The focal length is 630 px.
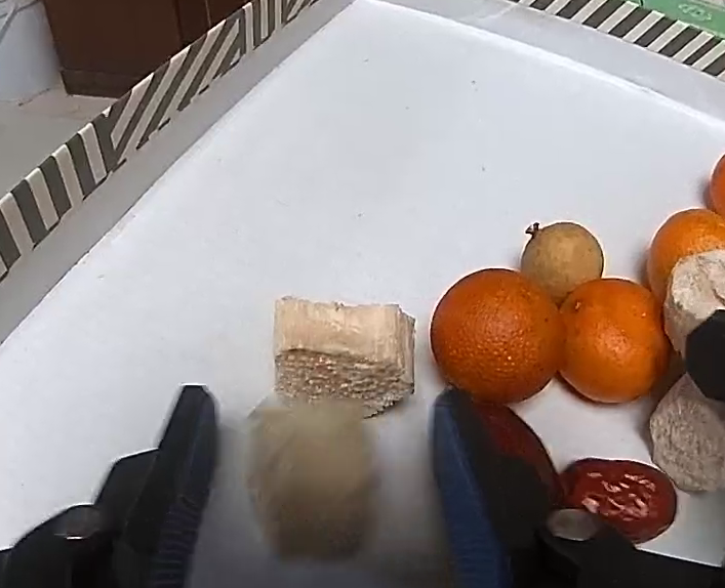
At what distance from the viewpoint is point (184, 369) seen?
14.9 centimetres

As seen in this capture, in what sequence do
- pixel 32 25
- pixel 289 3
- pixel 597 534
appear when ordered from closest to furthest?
1. pixel 597 534
2. pixel 289 3
3. pixel 32 25

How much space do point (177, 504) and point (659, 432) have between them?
10.9cm

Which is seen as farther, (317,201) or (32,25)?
(32,25)

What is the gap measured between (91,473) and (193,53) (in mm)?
124

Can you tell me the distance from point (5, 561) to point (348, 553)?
0.075m

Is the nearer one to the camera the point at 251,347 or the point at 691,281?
the point at 691,281

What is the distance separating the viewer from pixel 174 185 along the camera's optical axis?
0.612 feet

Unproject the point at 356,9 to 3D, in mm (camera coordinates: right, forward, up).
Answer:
(-2, 273, 132)

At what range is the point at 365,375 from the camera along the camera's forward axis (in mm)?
132

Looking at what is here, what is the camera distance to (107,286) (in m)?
0.160

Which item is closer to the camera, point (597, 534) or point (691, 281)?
point (597, 534)

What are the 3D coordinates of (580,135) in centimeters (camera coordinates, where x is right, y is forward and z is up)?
(8.4, 22.7, 5.9)

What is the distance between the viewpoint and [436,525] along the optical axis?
0.428 feet

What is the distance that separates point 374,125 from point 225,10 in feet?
4.528

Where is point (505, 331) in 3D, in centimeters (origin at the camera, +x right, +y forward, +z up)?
(3.0, 13.2, -0.8)

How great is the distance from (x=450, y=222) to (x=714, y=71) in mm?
158

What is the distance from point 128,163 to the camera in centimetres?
16.8

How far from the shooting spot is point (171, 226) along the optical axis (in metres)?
0.176

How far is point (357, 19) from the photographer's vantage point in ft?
0.873

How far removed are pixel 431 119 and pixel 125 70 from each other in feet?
4.909

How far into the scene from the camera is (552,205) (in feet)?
0.656

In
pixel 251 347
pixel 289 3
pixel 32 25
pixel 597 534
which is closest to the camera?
pixel 597 534
